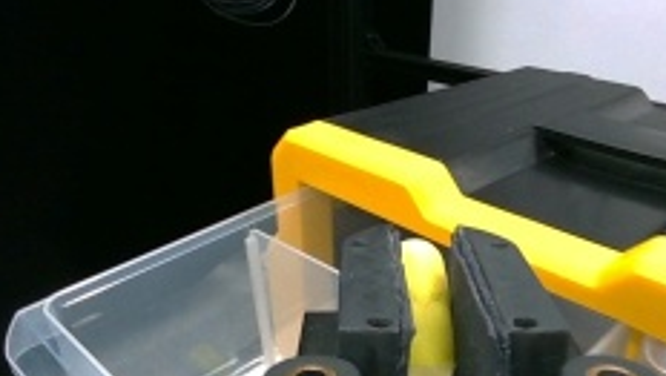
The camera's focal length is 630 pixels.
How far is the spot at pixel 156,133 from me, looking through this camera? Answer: 1367 millimeters
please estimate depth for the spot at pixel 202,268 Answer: 200 millimeters
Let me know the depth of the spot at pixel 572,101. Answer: 246 millimeters
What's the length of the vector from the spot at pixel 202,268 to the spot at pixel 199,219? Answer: 1335 millimeters
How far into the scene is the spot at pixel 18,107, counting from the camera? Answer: 1199 millimeters
